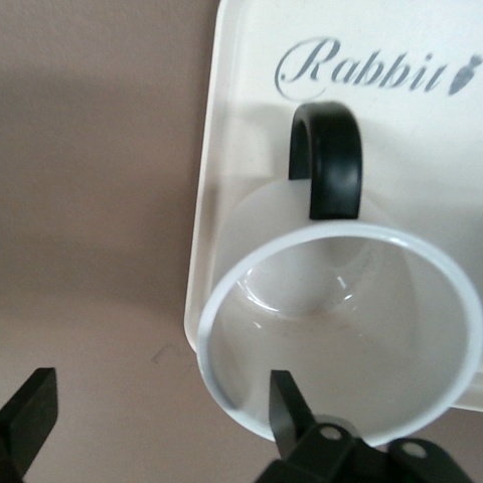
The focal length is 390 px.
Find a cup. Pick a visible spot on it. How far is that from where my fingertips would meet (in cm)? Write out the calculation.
Where the fingertips would meet: pixel (162, 393), depth ≈ 16.4 cm
Cup: pixel (355, 306), depth ≈ 21.2 cm
Forward = object depth - fingertip depth = 21.2 - 16.4 = 4.8 cm
Right of the fingertips ≈ 10.2 cm
Down from the fingertips ≈ -2.9 cm
Distance = √(forward² + right² + down²) = √(4.8² + 10.2² + (-2.9)²) = 11.6 cm
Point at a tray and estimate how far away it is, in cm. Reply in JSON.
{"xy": [418, 67], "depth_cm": 17.1}
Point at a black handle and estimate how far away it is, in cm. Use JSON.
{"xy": [326, 153], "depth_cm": 12.3}
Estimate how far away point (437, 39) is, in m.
0.166
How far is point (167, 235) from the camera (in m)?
0.220
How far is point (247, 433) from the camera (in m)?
0.272
